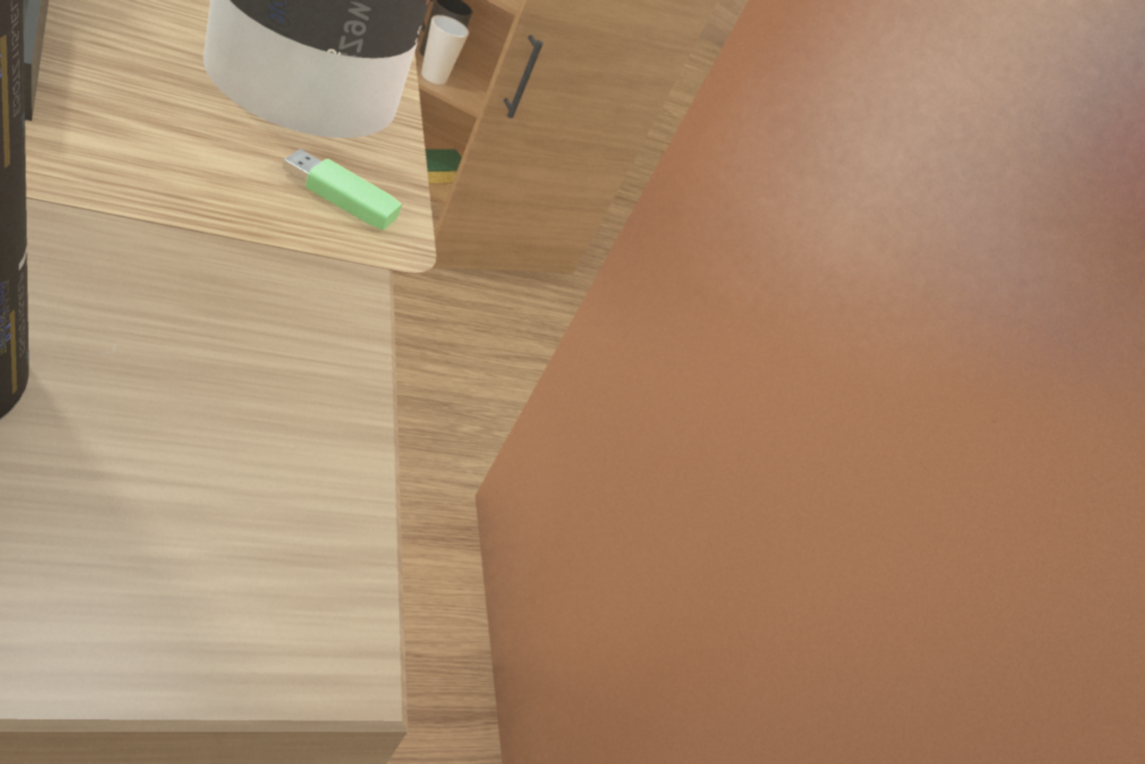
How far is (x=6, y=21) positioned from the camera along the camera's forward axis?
0.167m

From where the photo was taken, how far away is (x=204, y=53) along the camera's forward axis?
1.276 feet

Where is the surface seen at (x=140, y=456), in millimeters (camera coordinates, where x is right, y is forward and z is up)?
(-122, 249, -21)

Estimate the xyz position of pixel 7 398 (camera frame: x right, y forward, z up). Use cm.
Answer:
(-15.0, 23.2, -0.4)

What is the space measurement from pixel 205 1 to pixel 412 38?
0.120 m

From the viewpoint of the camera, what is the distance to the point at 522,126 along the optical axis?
144.6 centimetres

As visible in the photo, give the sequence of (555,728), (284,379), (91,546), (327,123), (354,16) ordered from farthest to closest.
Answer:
(555,728), (327,123), (354,16), (284,379), (91,546)

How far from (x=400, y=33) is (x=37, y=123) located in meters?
0.143

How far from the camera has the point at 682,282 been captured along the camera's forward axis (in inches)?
32.58

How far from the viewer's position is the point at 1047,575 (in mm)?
439

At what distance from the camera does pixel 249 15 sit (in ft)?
1.156

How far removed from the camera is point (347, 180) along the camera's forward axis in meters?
0.358

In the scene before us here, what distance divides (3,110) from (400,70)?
0.763ft

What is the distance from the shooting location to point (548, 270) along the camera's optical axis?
1.748 meters

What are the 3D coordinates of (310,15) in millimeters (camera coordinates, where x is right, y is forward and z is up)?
(-104, 347, 145)

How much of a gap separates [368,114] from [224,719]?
0.271 m

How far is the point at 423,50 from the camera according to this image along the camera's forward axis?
1.692 metres

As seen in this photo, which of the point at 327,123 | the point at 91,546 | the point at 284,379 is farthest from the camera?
the point at 327,123

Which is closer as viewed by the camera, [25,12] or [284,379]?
[284,379]

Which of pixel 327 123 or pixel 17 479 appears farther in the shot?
pixel 327 123

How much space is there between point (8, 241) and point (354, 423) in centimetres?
11.4

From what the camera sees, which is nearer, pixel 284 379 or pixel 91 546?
pixel 91 546
